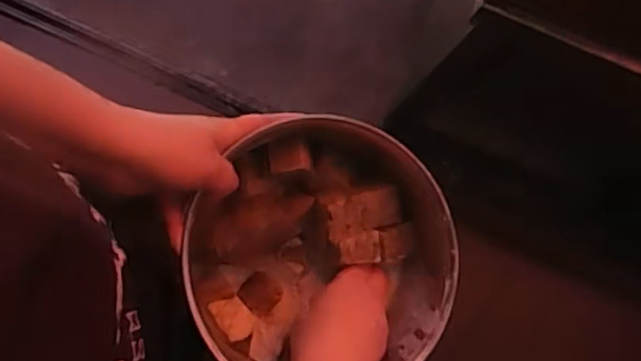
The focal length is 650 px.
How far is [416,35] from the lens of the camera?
166.0 cm

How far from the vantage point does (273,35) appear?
1.69 m

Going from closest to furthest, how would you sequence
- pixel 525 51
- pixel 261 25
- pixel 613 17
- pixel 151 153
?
pixel 151 153 < pixel 613 17 < pixel 525 51 < pixel 261 25

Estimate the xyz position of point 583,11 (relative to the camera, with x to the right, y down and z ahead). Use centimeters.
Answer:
(33.7, -21.7, 85.7)

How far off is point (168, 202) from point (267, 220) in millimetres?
88

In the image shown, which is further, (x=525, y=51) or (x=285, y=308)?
(x=525, y=51)

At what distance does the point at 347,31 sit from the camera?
1.69m

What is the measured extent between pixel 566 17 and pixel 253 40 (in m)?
0.96

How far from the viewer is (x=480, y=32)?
1.10 metres

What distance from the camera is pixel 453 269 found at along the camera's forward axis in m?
0.53

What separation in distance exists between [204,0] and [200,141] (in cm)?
133.9

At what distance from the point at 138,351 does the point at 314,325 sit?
159mm

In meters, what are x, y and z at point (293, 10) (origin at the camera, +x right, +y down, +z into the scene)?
(-0.071, -0.444, 1.696)

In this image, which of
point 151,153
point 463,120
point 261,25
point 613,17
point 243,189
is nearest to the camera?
point 151,153

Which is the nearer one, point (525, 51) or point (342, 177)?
point (342, 177)

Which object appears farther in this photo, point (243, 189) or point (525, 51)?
point (525, 51)

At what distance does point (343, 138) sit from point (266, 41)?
1.22m

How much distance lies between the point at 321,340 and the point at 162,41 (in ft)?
4.44

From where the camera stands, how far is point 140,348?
36.2 centimetres

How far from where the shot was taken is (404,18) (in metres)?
1.67

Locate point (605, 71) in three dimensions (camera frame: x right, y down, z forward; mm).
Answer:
(472, -182, 1114)

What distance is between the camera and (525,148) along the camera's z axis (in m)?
1.39

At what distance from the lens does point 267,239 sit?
21.51 inches
